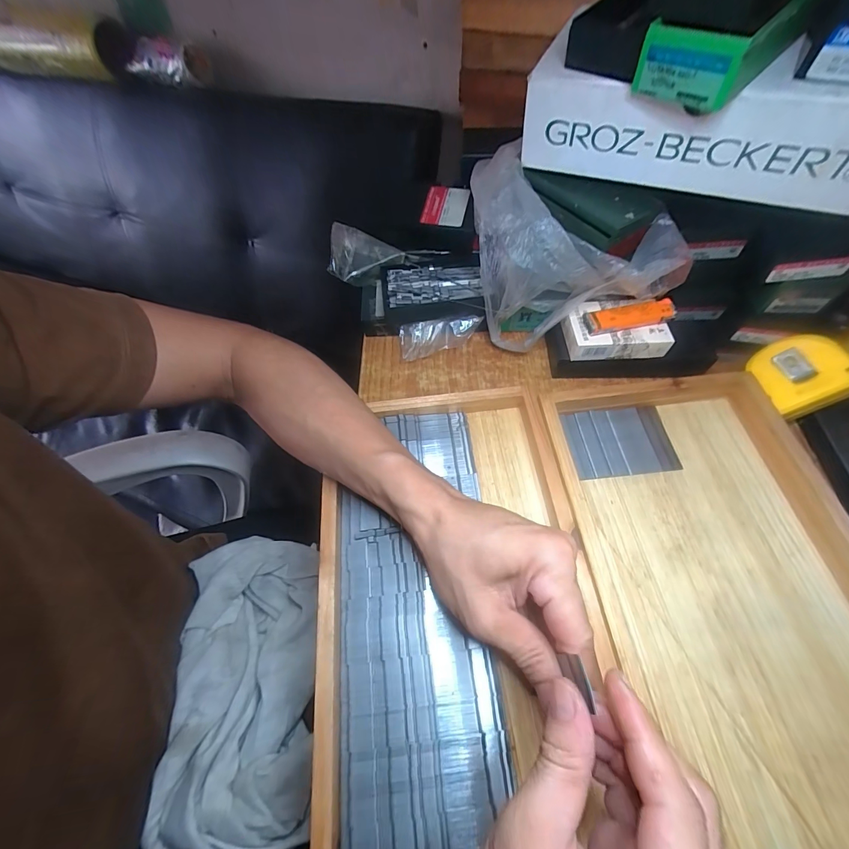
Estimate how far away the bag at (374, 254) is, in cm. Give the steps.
Opposite edges: (333, 223), (446, 254)
Actual size ≈ 12.5 cm
Size in the image = √((446 - 333)² + (254 - 223)²) = 117 px
Focal length ≈ 380 px
Distance = focal length · actual size / size in the image = 380 · 12.5 / 117 = 40.6 cm
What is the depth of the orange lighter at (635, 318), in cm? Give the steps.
Opposite edges: (584, 323), (675, 308)
Actual size ≈ 8.4 cm
Size in the image = √((675 - 584)² + (323 - 308)²) = 92 px
Distance = focal length · actual size / size in the image = 380 · 8.4 / 92 = 34.7 cm
